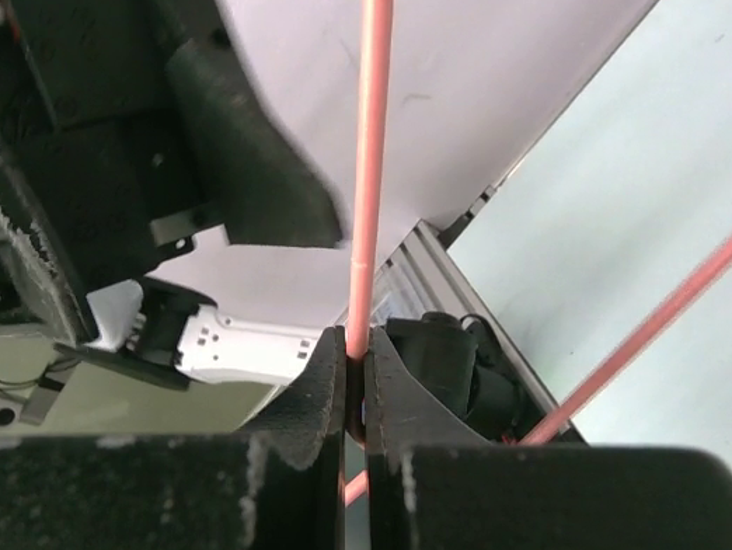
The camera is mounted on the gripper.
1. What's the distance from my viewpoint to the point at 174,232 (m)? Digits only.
0.194
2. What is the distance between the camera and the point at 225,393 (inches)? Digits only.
30.8
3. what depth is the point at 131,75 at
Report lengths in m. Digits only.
0.182
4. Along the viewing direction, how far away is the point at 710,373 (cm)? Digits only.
37.6
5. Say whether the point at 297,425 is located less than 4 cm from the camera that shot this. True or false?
false
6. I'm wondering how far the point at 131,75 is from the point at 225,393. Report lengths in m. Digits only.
0.656
